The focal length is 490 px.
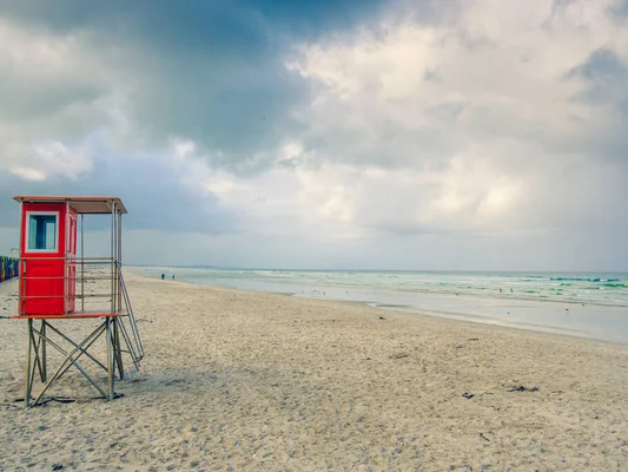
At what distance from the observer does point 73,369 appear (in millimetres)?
10428

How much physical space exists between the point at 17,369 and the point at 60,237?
375 cm

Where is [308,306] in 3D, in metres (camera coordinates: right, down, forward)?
(-0.32, 3.83, 26.72)

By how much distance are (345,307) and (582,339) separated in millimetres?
12413

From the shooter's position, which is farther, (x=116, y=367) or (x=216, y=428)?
(x=116, y=367)

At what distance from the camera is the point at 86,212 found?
9772 mm

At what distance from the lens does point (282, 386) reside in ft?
31.3

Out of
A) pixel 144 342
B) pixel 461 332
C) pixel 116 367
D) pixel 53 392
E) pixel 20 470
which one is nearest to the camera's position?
pixel 20 470

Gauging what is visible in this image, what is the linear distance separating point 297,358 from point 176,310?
38.9 feet

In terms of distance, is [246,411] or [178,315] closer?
[246,411]

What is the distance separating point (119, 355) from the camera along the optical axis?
968 centimetres

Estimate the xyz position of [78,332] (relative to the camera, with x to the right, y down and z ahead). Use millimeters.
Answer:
(-7440, 3039, 15426)

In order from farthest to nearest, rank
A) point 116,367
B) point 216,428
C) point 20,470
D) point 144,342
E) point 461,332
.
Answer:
point 461,332 > point 144,342 > point 116,367 > point 216,428 > point 20,470

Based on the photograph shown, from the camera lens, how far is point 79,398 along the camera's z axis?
330 inches

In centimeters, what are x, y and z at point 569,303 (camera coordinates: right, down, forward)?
(1743, 464, 3369)

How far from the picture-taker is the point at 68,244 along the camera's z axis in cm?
870

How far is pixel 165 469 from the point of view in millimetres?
5722

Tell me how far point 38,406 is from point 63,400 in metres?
0.39

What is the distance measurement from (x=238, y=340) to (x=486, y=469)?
9.76 metres

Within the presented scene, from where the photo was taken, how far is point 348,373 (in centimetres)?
1074

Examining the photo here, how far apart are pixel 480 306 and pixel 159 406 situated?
2663 cm

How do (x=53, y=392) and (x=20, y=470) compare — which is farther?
(x=53, y=392)

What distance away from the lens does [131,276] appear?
6953 cm
